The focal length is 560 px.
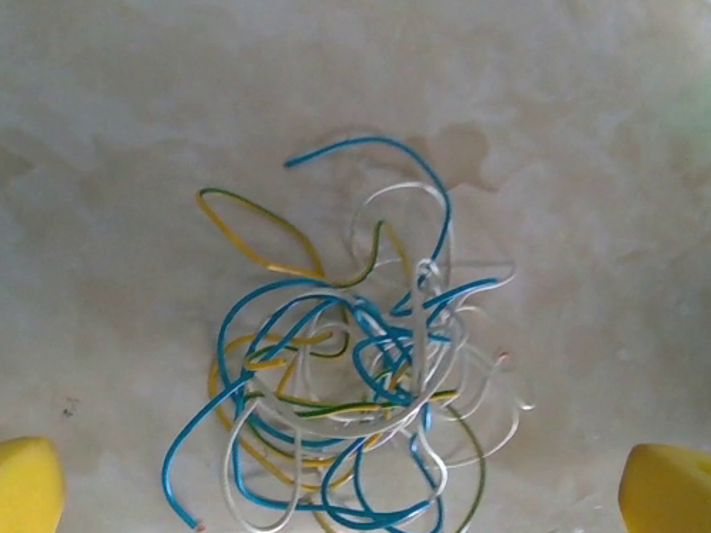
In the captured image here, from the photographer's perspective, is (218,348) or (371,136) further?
(371,136)

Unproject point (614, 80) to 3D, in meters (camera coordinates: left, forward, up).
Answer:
(-0.122, 0.266, 0.087)

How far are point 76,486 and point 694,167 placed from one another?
0.31 m

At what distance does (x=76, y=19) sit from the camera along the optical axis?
152mm

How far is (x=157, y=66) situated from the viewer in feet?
0.53

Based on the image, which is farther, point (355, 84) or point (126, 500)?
point (355, 84)

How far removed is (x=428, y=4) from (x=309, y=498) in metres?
0.18

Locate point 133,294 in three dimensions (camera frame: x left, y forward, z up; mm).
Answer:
(63, 157, -8)

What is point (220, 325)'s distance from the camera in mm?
169

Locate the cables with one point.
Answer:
[346, 404]

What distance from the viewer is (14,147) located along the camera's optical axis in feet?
0.47

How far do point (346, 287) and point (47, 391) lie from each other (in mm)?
94

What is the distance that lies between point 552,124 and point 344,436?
0.16 metres

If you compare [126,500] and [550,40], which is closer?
[126,500]

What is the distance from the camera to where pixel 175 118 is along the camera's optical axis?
0.17 meters

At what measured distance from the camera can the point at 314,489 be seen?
0.586 feet

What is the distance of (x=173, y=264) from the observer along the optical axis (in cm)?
16.3

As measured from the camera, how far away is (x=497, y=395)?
223 millimetres
